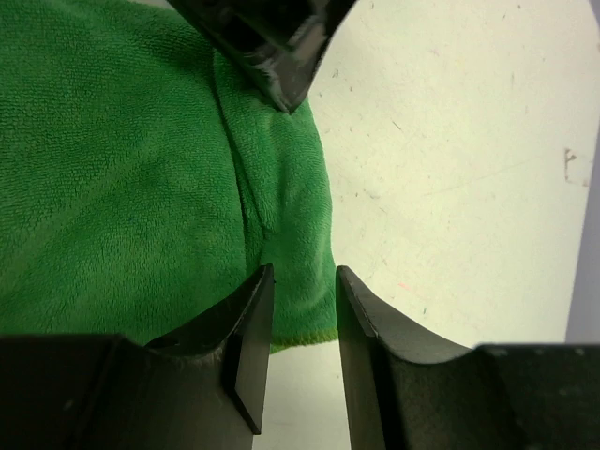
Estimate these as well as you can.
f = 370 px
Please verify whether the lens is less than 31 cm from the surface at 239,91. yes
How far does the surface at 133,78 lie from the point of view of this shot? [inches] 5.5 in
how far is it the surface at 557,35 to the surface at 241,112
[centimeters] 49.1 cm
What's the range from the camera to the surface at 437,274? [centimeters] 29.8 cm
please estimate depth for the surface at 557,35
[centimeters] 45.4 cm
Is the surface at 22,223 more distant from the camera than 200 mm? no
